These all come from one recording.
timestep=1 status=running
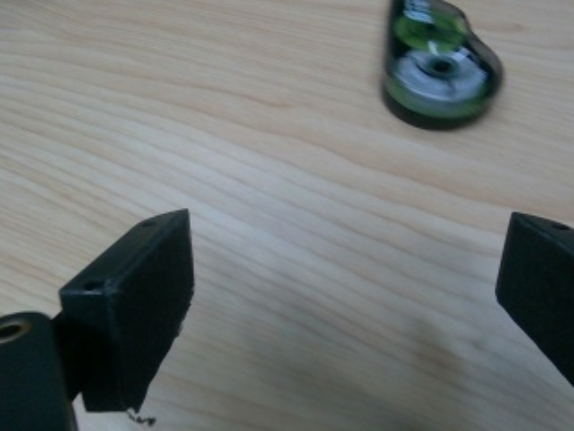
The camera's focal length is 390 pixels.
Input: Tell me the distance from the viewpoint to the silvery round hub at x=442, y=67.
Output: I'd estimate 0.155 m.
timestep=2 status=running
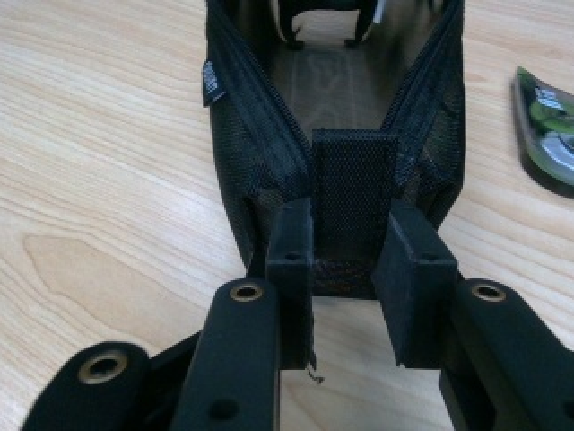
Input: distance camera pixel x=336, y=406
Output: Depth: 0.126 m.
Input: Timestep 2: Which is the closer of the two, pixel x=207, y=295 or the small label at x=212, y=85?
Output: The closer one is the small label at x=212, y=85.
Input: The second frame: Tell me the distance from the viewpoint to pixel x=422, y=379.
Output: That's 0.130 m.
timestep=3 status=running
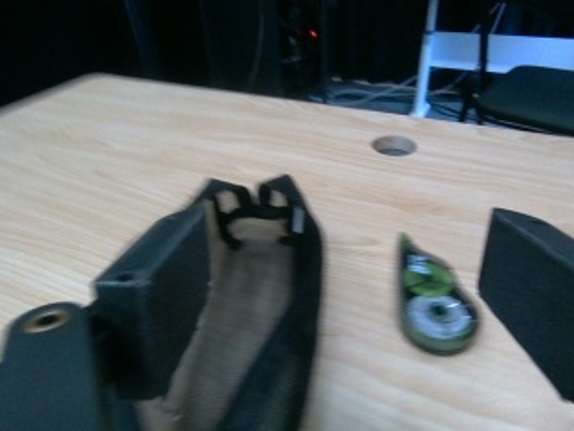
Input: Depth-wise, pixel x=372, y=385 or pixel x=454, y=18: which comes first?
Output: Pixel x=372, y=385 is nearer the lens.
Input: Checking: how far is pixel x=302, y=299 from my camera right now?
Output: I'd say 0.180 m.
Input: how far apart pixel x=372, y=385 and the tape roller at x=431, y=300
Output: It comes to 0.065 m.
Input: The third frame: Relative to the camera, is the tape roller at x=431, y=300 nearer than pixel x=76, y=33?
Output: Yes.
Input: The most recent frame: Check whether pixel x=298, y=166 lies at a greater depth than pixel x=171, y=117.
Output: No.
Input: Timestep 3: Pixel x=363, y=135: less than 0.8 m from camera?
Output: Yes.
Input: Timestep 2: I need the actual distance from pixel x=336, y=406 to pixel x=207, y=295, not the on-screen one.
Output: 0.062 m or so.
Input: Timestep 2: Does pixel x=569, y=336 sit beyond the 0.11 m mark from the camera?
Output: Yes.
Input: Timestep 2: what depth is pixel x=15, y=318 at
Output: 0.148 m, roughly.
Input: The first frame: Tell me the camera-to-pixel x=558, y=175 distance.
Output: About 0.143 m from the camera.
